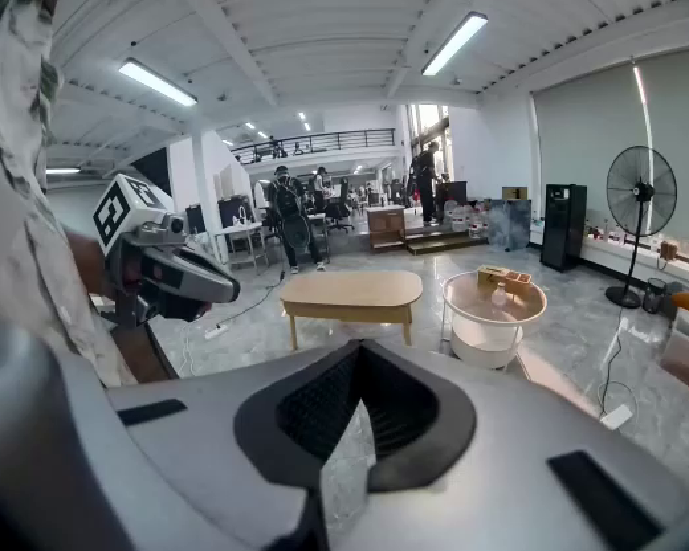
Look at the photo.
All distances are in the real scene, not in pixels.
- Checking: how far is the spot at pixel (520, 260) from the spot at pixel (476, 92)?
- roughly 3.57 meters
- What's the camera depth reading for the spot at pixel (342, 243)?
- roughly 3.84 meters
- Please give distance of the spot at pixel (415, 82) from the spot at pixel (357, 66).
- roughly 1.34 meters
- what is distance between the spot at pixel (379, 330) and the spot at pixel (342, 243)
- roughly 2.44 meters
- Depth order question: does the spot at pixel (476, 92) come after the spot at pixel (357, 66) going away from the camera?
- yes
